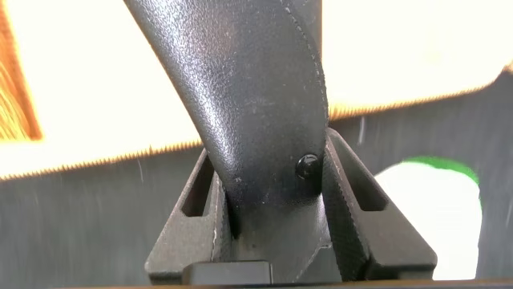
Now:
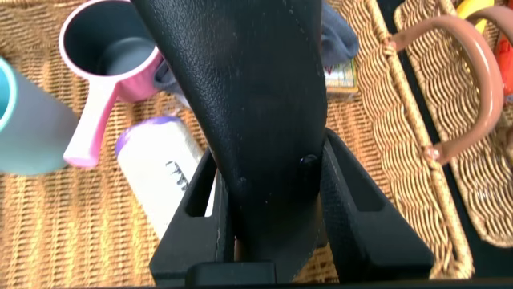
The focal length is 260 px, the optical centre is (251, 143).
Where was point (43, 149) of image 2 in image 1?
out of view
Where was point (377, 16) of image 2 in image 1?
out of view
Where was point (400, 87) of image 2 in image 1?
out of view
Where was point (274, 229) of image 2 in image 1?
on the gripper
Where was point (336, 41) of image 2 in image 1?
out of view
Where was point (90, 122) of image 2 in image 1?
out of view
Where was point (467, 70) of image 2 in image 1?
out of view
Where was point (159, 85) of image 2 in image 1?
out of view
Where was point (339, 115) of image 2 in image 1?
out of view
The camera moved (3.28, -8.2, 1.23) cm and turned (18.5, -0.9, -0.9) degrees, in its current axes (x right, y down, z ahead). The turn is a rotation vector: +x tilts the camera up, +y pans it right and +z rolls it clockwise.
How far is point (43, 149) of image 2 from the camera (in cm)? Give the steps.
Match in image 1: out of view, so can't triangulate
Estimated depth ~ 19.8 cm
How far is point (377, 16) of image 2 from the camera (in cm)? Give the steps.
Match in image 1: out of view, so can't triangulate
Estimated depth ~ 24.5 cm
